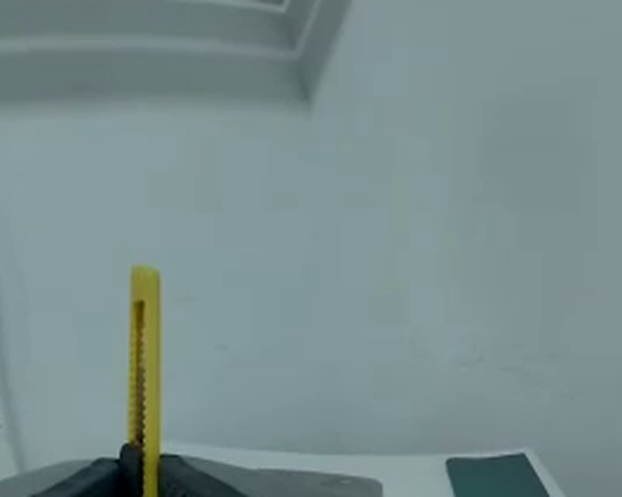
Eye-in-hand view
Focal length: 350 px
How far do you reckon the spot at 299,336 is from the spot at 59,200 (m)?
It comes to 0.716 m.
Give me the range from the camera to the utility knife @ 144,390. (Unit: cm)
I'd estimate 9.1 cm.
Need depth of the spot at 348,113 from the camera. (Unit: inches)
About 38.8 in from the camera.
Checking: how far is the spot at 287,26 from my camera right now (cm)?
I'd say 109.2 cm.
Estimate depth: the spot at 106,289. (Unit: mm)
About 671 mm from the camera.
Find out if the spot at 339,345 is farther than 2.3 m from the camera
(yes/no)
No
